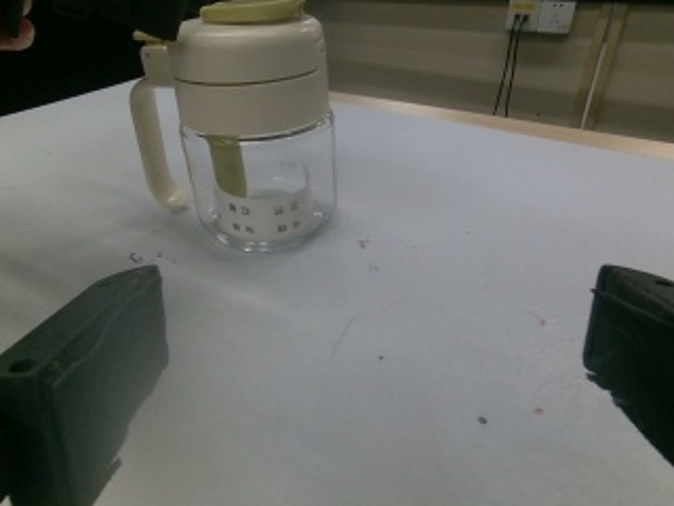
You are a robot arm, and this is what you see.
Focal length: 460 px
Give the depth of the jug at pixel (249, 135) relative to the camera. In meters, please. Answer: 0.214 meters.
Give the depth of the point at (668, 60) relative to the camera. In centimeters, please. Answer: 119.7 centimeters from the camera.
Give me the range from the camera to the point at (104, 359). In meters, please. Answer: Somewhere near 0.066 meters.
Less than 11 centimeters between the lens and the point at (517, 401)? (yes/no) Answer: no
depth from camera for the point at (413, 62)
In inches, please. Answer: Close to 59.0 inches.
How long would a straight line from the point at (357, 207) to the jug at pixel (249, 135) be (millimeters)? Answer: Looks like 106 millimeters.
